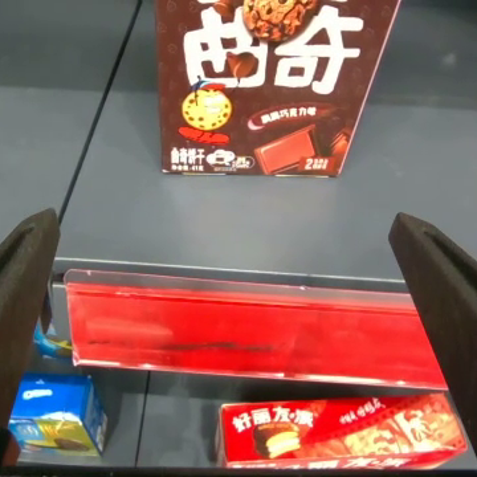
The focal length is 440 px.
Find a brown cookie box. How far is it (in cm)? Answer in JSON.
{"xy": [268, 61], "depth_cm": 17.2}
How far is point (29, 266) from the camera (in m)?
0.098
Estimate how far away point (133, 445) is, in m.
0.519
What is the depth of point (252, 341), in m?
0.184
